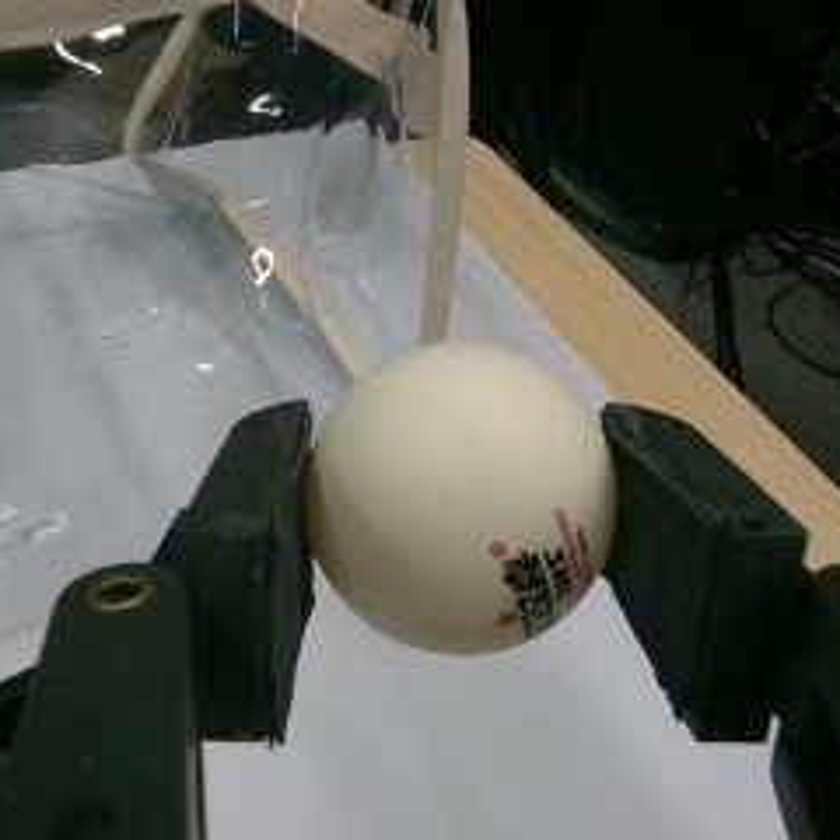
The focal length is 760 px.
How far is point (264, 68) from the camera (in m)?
0.406
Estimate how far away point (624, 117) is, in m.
1.492
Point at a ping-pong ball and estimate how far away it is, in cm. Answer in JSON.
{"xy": [460, 467], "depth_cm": 8.2}
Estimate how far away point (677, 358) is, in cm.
44.6
